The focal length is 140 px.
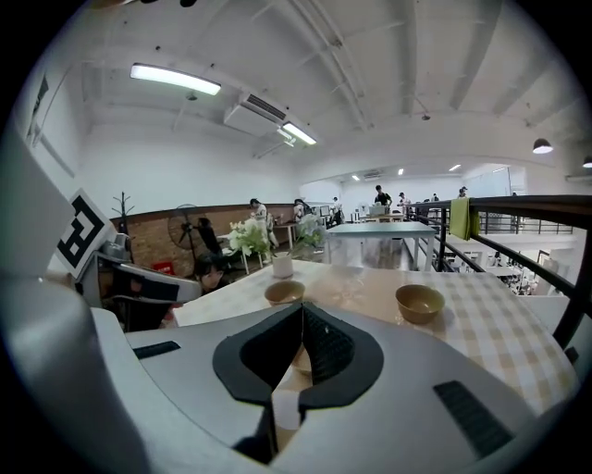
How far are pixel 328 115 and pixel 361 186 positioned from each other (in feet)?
9.88

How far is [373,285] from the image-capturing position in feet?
1.35

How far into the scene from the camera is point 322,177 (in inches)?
171.64

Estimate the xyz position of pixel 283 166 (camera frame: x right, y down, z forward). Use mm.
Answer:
(-639, -2309, 4230)

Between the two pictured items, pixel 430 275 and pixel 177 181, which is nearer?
pixel 430 275

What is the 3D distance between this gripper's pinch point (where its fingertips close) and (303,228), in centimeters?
42.4

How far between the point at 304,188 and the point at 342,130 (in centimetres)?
233.6

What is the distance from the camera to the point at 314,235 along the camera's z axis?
0.50 meters

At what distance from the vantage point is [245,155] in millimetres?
3158

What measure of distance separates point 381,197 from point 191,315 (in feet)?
14.45

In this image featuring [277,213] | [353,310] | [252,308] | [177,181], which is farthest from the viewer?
[277,213]

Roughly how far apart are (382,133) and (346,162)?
1.31 m

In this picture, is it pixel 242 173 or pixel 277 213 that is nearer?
pixel 242 173

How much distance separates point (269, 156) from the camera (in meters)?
3.77

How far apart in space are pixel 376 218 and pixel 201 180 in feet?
13.20

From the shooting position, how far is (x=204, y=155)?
7.764ft

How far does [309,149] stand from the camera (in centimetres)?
426.4

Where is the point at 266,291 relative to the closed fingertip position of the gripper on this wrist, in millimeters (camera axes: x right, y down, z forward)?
(-96, 101, 270)

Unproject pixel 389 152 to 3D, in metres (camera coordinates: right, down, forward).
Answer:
(2.315, -2.273, 3.050)

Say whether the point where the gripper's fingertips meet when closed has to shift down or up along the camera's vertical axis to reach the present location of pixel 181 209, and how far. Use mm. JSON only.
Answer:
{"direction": "up", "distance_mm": 541}

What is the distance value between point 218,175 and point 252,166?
3.324 feet

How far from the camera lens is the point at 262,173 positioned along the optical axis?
11.848 feet

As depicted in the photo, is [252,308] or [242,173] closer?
[252,308]

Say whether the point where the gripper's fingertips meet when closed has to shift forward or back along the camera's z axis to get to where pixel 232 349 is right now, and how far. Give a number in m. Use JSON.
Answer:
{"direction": "back", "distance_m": 0.060}

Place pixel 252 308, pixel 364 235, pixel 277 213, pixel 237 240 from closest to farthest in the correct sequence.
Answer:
1. pixel 252 308
2. pixel 237 240
3. pixel 364 235
4. pixel 277 213

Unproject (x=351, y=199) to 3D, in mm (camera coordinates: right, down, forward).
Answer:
(1915, -1512, 5341)

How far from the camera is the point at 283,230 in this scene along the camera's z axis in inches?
173.72
